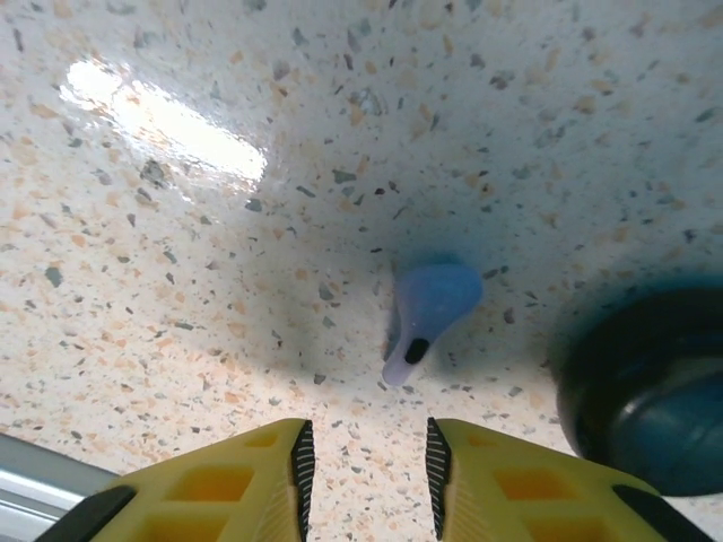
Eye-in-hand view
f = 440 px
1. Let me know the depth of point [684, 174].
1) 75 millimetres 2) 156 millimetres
1) 75 millimetres
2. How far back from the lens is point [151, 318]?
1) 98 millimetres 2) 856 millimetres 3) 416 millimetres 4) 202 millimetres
1) 98 millimetres
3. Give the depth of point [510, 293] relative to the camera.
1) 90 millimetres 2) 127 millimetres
1) 90 millimetres
